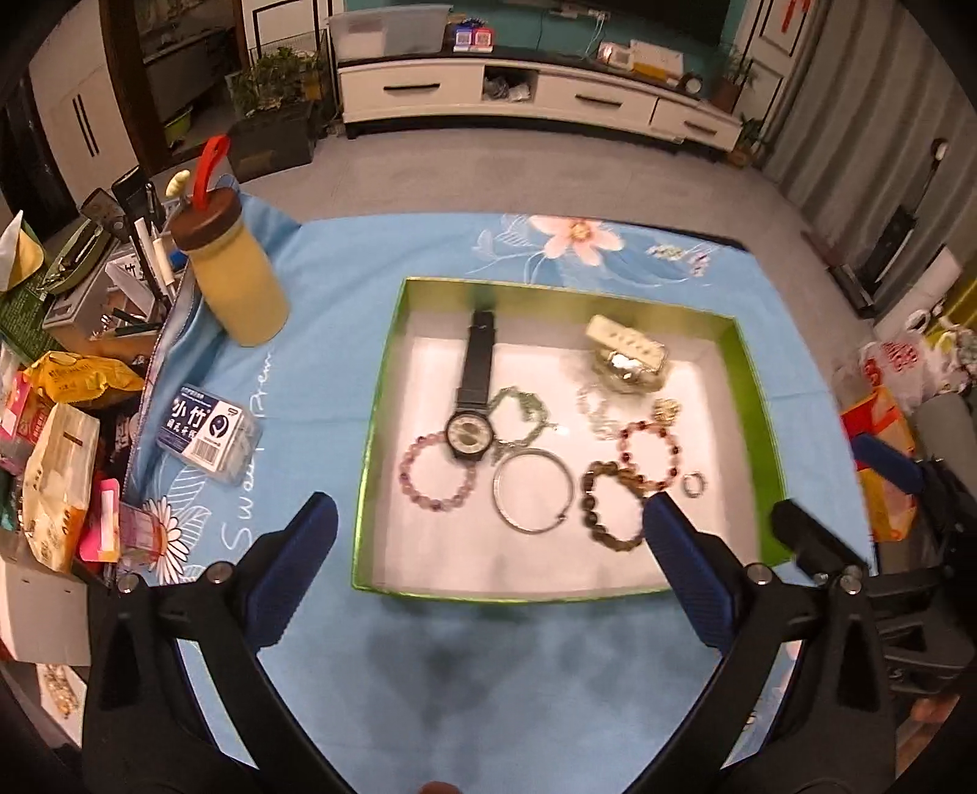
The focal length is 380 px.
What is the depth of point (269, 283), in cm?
27.7
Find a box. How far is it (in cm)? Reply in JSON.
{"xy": [459, 555], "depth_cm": 23.2}
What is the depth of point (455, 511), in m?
0.246
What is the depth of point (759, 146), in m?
1.594
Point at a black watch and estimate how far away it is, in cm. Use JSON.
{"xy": [469, 433], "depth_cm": 24.7}
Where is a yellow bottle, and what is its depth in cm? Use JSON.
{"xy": [245, 298], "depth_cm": 25.9}
